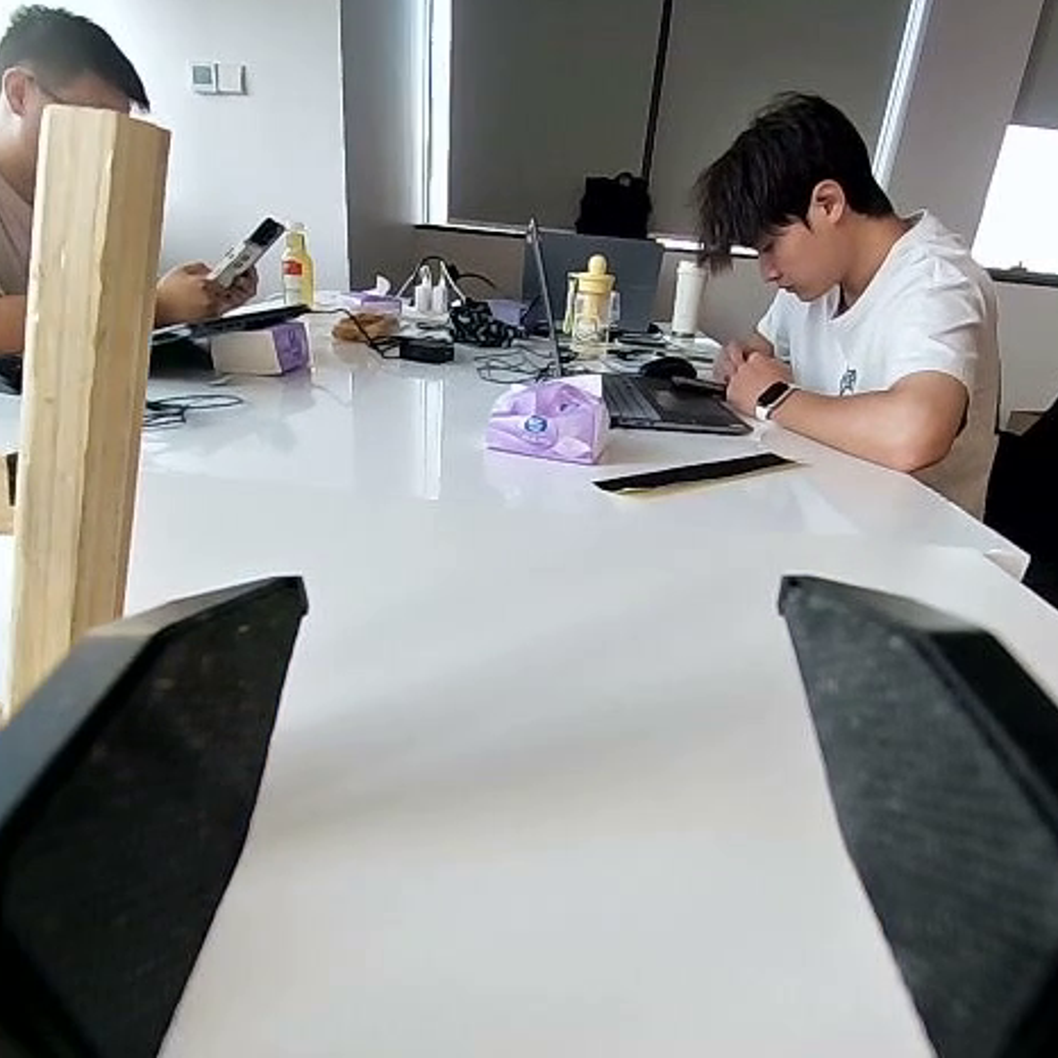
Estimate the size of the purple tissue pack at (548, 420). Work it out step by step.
Actual size ≈ 12.0 cm
Edges: (491, 420), (607, 420)
Size in the image = 607 - 491 = 116 px
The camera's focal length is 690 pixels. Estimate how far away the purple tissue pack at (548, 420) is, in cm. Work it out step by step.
Distance from the camera = focal length · actual size / size in the image = 690 · 12.0 / 116 = 71.4 cm
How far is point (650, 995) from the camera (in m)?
0.22
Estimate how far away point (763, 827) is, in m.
0.28
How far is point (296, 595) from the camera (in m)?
0.10
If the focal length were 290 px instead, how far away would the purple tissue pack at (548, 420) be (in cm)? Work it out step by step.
Distance from the camera = focal length · actual size / size in the image = 290 · 12.0 / 116 = 30.0 cm
